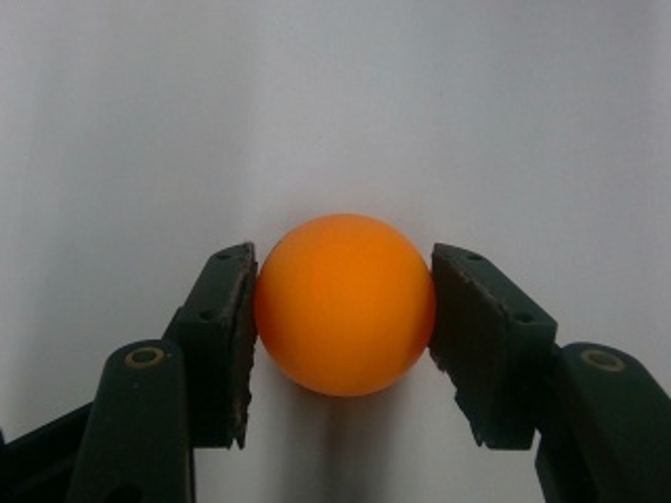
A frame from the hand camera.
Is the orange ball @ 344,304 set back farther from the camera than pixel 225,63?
no
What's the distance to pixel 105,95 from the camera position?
13.2 centimetres
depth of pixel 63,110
13.1 centimetres
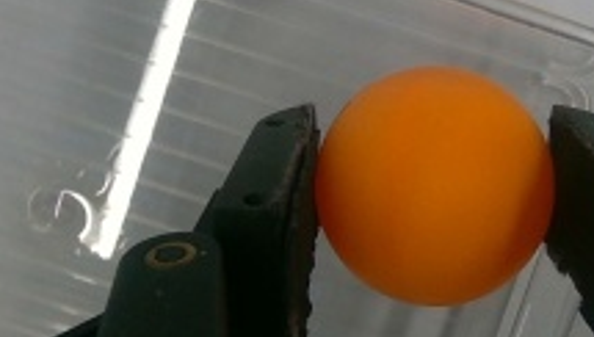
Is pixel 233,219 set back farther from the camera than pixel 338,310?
no
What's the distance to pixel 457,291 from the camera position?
7.7 centimetres
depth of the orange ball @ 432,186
7.3 centimetres
